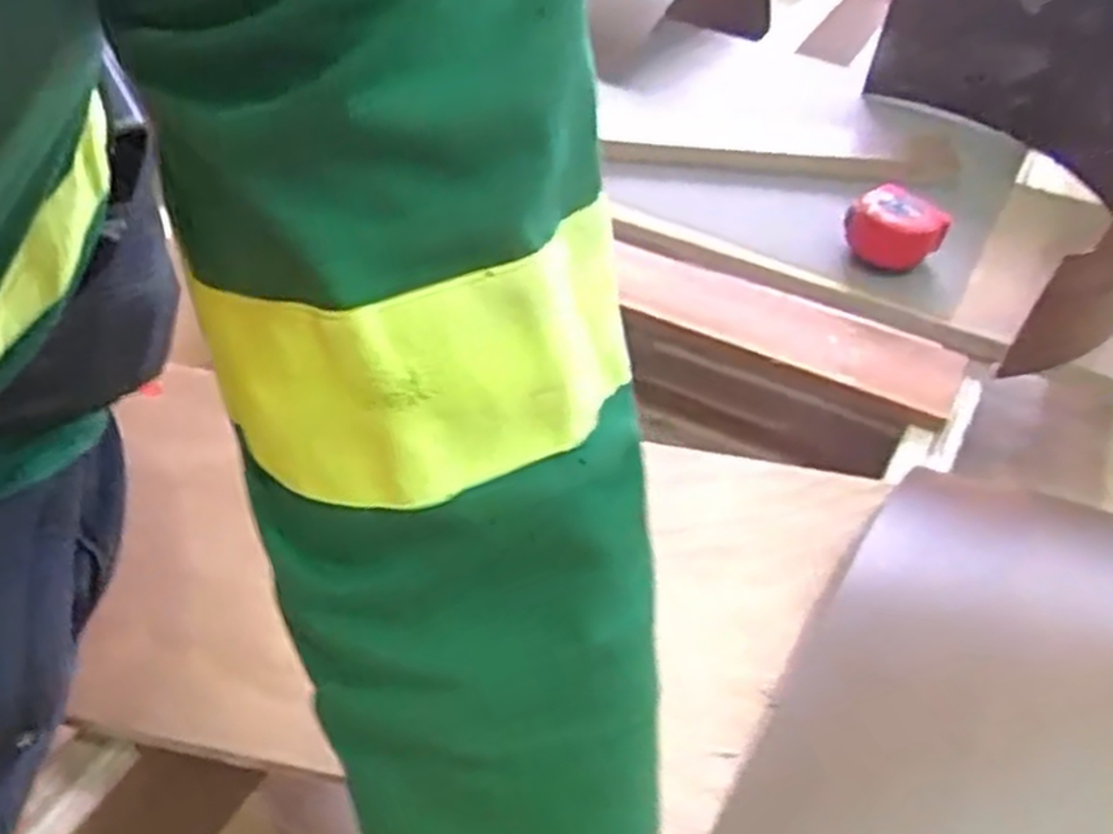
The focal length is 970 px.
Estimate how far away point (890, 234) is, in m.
0.74
